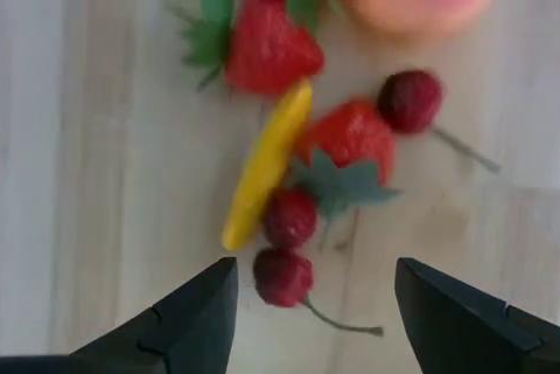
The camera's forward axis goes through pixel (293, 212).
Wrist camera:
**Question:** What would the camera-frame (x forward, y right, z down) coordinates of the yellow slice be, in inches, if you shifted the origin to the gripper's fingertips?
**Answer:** 1.0, -0.8, -1.3

